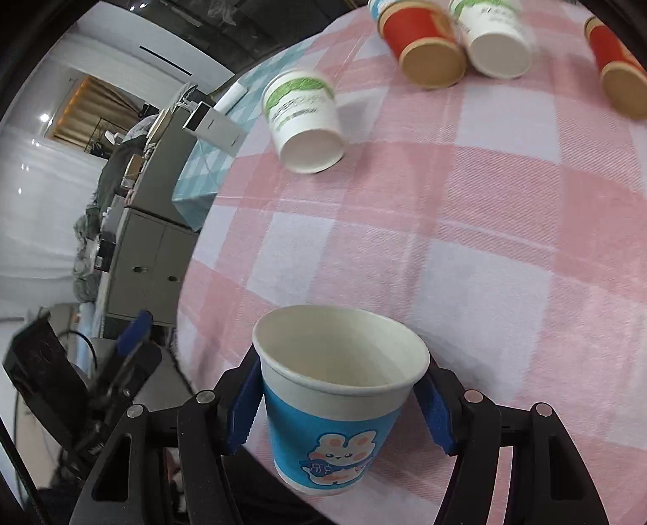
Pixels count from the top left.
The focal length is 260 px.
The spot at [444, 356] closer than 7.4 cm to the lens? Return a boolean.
false
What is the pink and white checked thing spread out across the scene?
It is a tablecloth.
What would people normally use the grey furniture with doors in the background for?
Storing things
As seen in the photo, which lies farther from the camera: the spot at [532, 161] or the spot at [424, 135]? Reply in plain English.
Looks like the spot at [424, 135].
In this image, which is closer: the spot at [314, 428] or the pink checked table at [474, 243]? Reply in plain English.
The spot at [314, 428] is closer.
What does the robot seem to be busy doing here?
Gripping a paper cup
